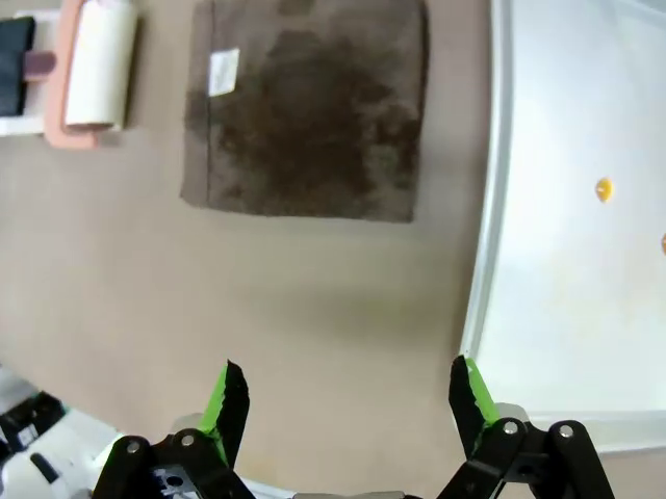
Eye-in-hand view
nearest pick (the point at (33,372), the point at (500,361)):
the point at (500,361)
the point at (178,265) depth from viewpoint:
11.5in
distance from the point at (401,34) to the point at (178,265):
9.4in
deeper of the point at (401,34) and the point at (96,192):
the point at (96,192)
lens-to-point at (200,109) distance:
9.7in
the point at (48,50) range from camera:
8.2in
